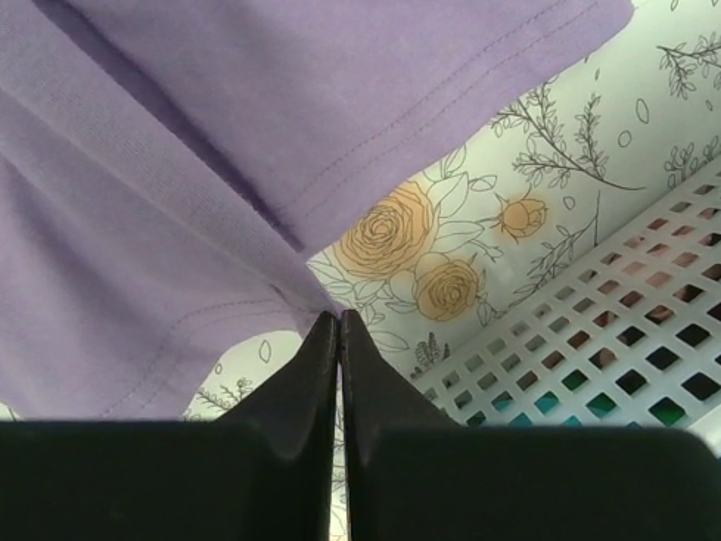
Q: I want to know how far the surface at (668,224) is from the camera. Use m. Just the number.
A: 0.207
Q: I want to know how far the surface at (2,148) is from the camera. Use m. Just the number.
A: 0.145
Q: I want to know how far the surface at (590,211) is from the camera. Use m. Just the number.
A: 0.228
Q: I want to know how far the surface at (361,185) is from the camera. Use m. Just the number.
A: 0.180
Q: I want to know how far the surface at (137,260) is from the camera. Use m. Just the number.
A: 0.171
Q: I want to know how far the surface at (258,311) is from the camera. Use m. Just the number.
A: 0.190
